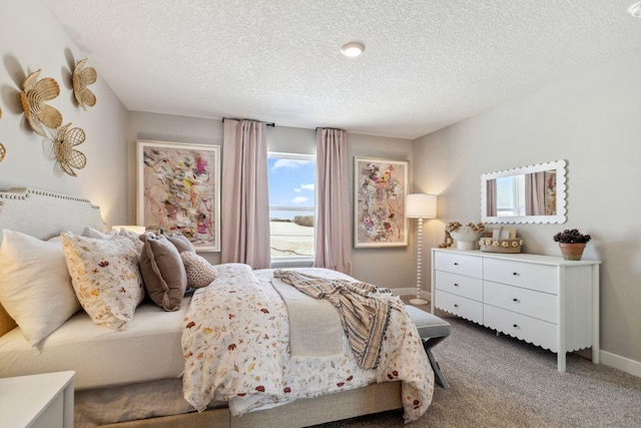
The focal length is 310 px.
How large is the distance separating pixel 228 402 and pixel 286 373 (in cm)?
29

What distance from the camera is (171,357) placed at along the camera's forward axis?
1.47 m

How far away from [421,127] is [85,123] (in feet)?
12.6

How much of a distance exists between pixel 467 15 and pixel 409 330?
1996mm

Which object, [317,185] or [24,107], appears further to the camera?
[317,185]

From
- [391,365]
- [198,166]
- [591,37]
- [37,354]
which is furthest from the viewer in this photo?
[198,166]

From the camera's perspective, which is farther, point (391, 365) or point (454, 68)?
point (454, 68)

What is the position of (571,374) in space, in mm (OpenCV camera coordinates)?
(1902, 1215, 2373)

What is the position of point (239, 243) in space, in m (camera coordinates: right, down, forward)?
(-1.03, 0.37, 4.02)

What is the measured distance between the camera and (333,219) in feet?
14.7

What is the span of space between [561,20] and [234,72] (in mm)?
2465

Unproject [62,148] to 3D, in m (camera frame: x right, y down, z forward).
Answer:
(-1.74, -0.44, 2.11)

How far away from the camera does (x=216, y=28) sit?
7.17 feet

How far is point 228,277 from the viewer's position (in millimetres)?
2211

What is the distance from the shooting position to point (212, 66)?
2.71 metres

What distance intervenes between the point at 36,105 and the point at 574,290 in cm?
390

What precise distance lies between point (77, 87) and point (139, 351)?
6.57 ft

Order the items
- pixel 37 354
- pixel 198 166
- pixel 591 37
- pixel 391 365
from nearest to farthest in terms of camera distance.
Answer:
pixel 37 354
pixel 391 365
pixel 591 37
pixel 198 166

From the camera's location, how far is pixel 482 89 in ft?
10.3

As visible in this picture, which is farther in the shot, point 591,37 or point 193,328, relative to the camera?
point 591,37

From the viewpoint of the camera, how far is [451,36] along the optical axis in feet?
7.36

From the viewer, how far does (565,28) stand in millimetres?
2123

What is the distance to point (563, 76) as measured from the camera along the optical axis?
283 centimetres
